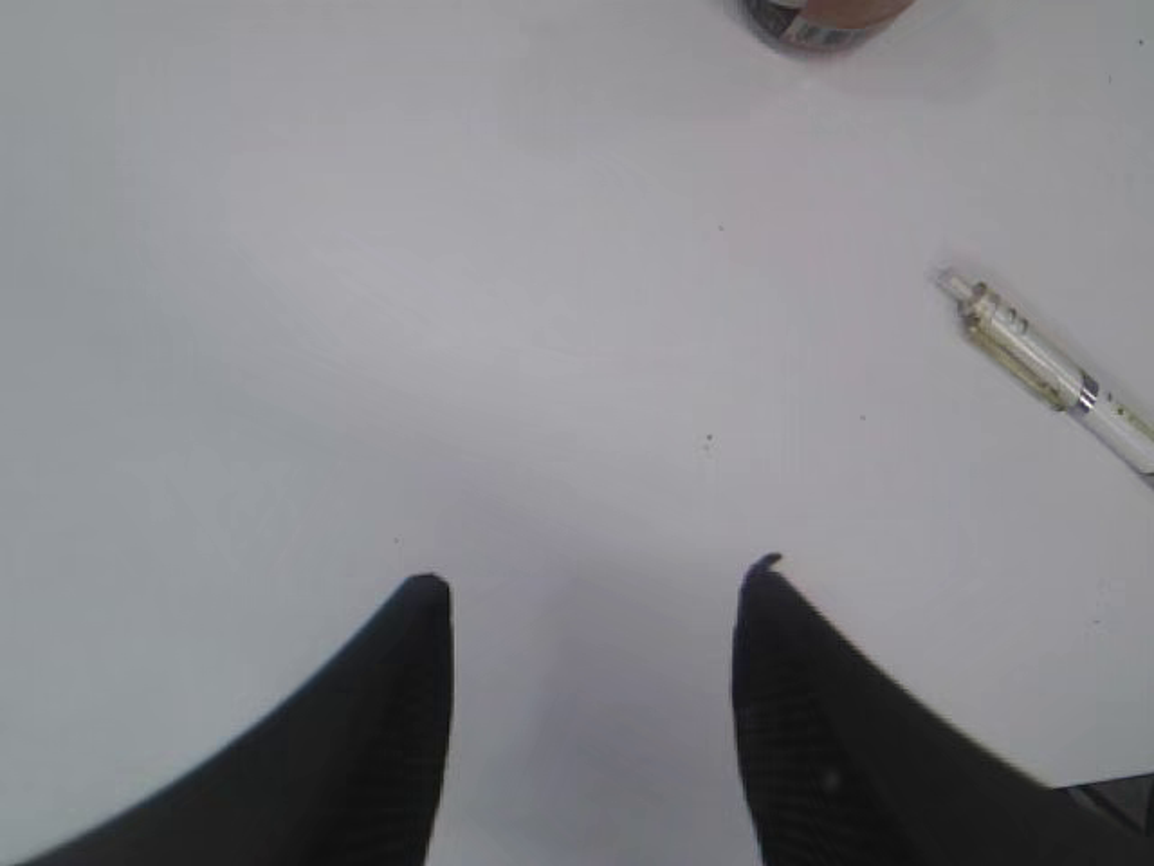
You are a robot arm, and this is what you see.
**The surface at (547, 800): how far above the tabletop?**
Roughly 0 mm.

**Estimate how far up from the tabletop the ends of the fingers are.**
Roughly 156 mm.

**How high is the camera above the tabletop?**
Roughly 276 mm.

